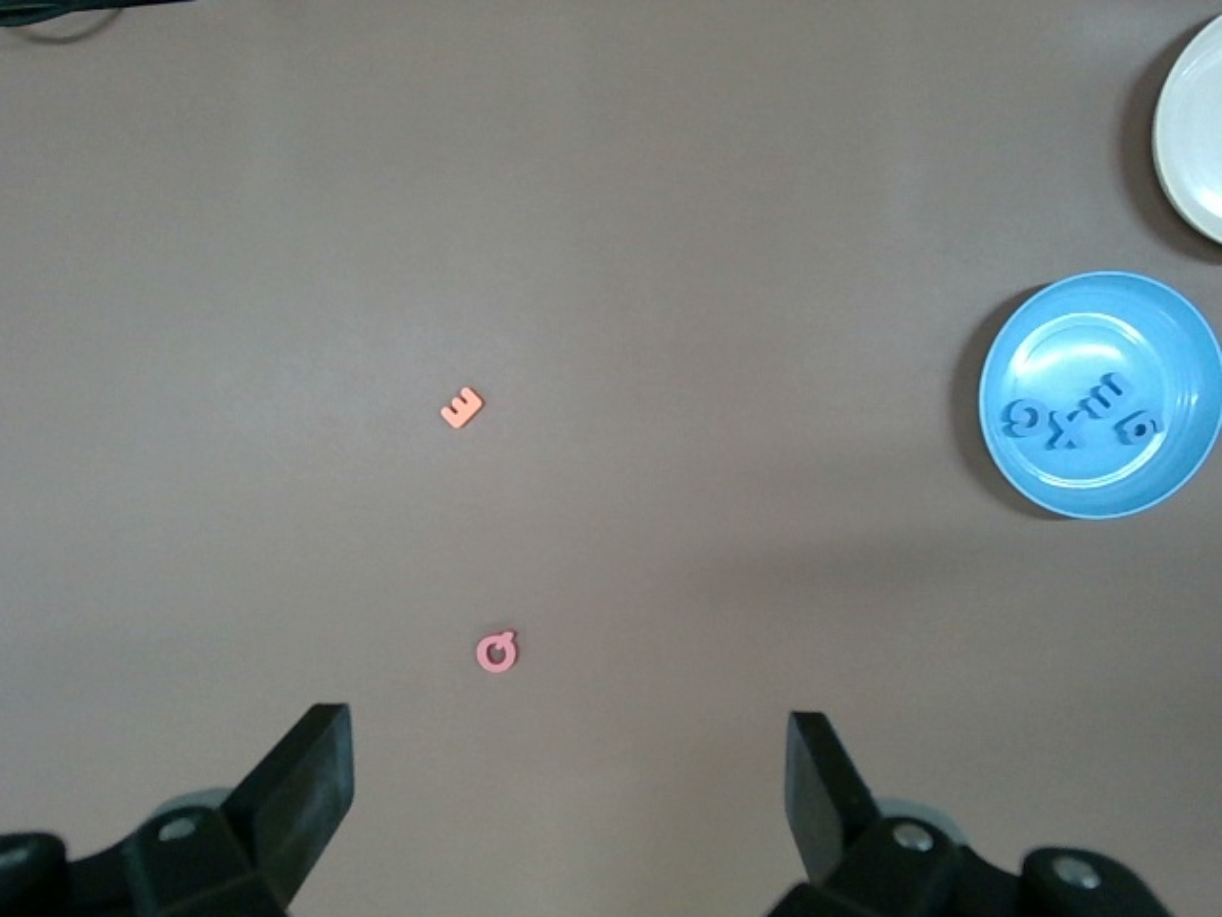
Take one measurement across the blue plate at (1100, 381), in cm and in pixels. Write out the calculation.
Actual span ~ 19.8 cm
Edges: (1100, 272), (1100, 518)
Span in the image = 518 - 272 = 246 px
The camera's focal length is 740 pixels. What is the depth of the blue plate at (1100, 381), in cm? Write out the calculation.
Distance = focal length * actual span / span in the image = 740 * 19.8 / 246 = 59.6 cm
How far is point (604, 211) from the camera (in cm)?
60.9
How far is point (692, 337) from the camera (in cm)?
61.5
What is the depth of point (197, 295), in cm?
61.7
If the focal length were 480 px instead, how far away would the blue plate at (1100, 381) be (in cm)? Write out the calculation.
Distance = focal length * actual span / span in the image = 480 * 19.8 / 246 = 38.6 cm
